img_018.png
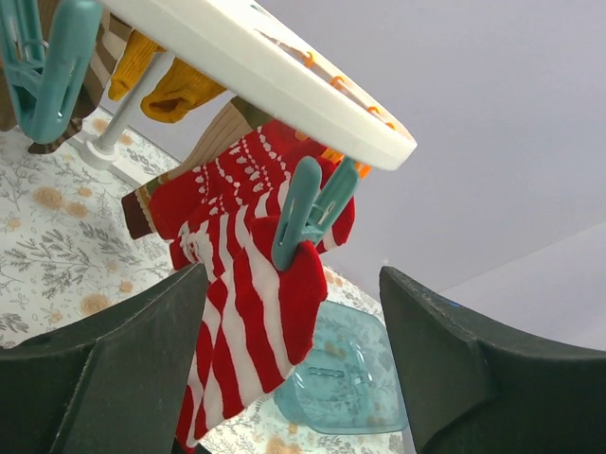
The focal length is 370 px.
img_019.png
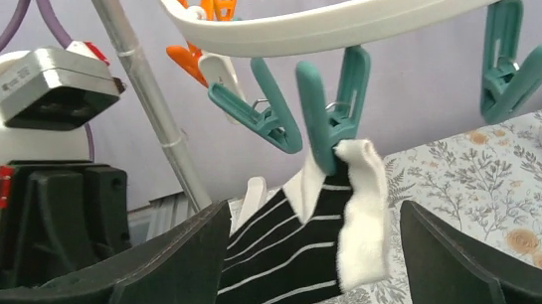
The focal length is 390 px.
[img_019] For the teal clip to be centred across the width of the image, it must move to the left.
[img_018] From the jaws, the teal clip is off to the left as seen in the photo.
